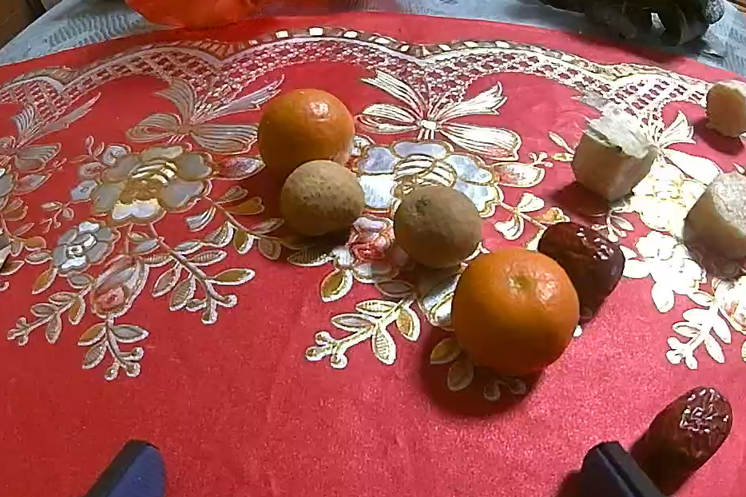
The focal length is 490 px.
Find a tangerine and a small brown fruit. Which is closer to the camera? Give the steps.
Tangerine: at (514, 308), depth: about 11.1 cm
Small brown fruit: at (434, 221), depth: about 13.3 cm
Depths: 11.1 < 13.3
Closer: tangerine
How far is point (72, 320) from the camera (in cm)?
13.6
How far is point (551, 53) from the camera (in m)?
0.245
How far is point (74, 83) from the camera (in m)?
0.236
